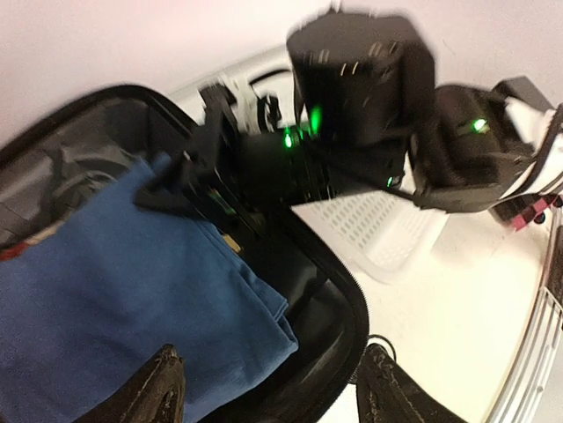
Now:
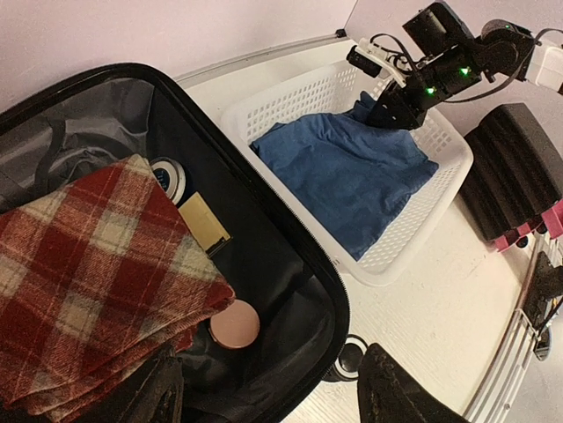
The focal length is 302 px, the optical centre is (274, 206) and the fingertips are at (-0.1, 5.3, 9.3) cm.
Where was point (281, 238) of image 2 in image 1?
[291, 244]
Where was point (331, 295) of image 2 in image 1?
[348, 298]
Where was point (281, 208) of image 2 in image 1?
[287, 214]
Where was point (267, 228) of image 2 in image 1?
[276, 236]
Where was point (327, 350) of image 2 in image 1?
[350, 353]
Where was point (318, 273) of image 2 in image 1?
[332, 277]
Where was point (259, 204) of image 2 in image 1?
[264, 212]
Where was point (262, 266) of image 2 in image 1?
[276, 275]
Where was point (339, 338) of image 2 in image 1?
[360, 340]
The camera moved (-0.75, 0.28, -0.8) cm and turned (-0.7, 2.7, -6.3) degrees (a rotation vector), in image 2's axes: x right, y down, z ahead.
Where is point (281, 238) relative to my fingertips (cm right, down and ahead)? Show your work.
In image 1: (291, 244)
Lens distortion: small
Corrected for the turn = (291, 244) rotated by (0.7, -2.7, 6.3) degrees = (273, 241)
Shift in x = 273 - 281 = -8 px, too small to triangulate
Depth by eye ≈ 28.3 cm
Right of the camera = (x - centre x) * depth / focal length = (281 - 274) * 28.3 / 302 = 0.7 cm
Down from the camera = (y - centre y) * depth / focal length = (238 - 206) * 28.3 / 302 = 3.0 cm
From the fingertips = (right, down, depth) - fingertips = (0.7, 3.0, 28.3) - (-0.1, 5.3, 9.3) = (0.8, -2.3, 19.0) cm
Between the fingers? no
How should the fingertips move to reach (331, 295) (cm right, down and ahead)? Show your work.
In image 1: (348, 298)
Lens distortion: small
Corrected for the turn = (348, 298) rotated by (0.7, -2.7, 6.3) degrees = (323, 300)
Shift in x = 323 - 331 = -8 px, too small to triangulate
Depth by eye ≈ 25.9 cm
Right of the camera ≈ 5.1 cm
Down from the camera ≈ 7.9 cm
From the fingertips = (right, down, depth) - fingertips = (5.1, 7.9, 25.9) - (-0.1, 5.3, 9.3) = (5.2, 2.6, 16.6) cm
Between the fingers? no
